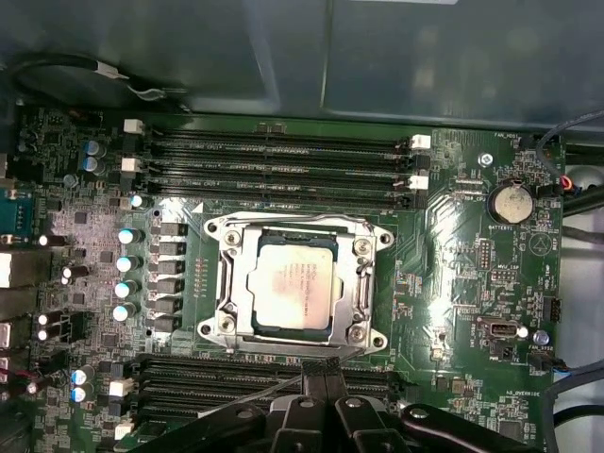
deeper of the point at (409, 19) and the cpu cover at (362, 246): The cpu cover at (362, 246).
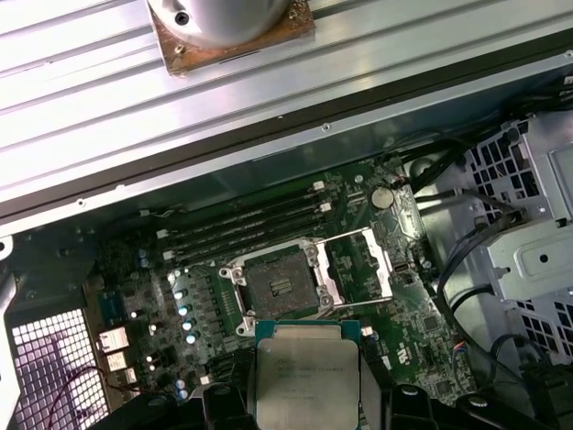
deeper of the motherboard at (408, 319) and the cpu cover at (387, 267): The motherboard.
